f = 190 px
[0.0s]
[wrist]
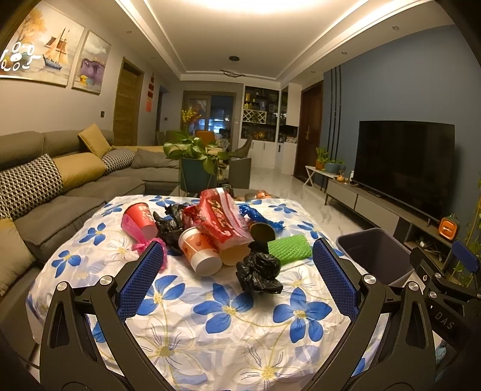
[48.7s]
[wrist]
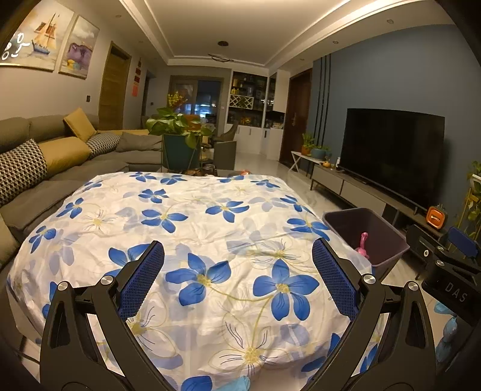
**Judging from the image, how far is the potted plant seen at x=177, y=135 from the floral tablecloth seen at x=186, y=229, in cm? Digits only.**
48

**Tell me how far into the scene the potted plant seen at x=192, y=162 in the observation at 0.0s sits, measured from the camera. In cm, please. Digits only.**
75

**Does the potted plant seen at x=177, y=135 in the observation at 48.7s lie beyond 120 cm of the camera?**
no

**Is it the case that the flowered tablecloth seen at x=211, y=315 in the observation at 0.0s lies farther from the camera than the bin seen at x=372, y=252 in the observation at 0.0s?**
no

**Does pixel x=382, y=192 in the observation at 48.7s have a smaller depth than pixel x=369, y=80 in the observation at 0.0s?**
yes

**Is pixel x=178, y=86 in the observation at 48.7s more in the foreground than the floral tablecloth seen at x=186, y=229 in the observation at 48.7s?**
no

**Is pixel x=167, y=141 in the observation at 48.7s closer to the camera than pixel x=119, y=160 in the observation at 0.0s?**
yes

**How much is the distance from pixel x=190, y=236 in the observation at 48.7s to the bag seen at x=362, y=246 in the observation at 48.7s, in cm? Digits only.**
47

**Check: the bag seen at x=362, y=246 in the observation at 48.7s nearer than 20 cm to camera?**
no

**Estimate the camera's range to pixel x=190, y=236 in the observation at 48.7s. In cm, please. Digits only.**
33

